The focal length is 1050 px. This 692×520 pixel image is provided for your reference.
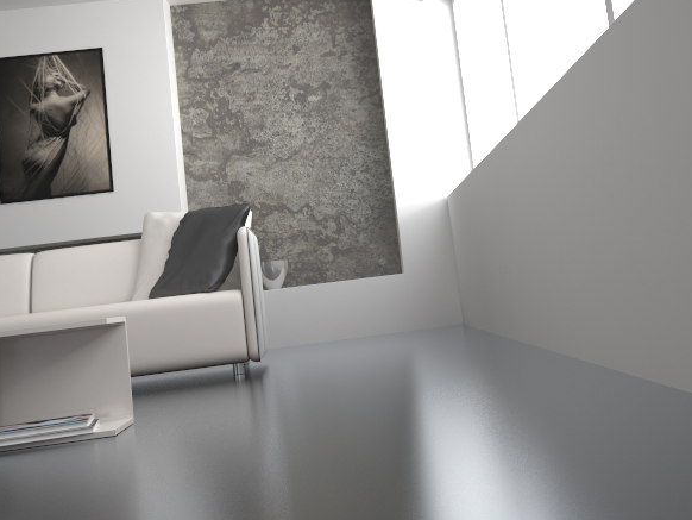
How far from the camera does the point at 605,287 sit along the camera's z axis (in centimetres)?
291

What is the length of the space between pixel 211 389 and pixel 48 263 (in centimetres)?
163

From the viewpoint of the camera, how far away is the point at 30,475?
2.39 m

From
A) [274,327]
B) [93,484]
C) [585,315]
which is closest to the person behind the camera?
[93,484]

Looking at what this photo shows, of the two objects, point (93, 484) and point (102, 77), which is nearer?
point (93, 484)

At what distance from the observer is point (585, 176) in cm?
297

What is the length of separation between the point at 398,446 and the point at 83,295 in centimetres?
357

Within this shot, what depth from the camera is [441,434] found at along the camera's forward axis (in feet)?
7.05

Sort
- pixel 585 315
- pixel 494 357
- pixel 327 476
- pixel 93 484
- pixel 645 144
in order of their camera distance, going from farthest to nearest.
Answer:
pixel 494 357
pixel 585 315
pixel 645 144
pixel 93 484
pixel 327 476

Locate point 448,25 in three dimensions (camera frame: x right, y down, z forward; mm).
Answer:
(721, -1649, 7237)

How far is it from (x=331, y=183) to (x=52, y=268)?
2547 mm

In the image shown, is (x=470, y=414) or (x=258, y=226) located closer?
(x=470, y=414)

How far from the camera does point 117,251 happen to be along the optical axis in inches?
214

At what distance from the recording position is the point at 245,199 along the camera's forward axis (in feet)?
24.6

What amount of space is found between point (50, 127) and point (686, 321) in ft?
19.0

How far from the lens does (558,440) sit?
1.88 metres

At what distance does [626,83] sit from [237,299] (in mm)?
2723

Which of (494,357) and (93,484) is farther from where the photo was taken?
(494,357)

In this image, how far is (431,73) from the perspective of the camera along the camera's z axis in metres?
7.23

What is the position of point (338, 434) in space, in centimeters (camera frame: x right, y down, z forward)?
(-1, 38, 236)

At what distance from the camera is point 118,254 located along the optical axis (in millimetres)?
5436

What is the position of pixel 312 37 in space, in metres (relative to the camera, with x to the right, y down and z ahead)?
(-0.25, -1.61, 7.53)

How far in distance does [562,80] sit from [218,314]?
2.25 metres
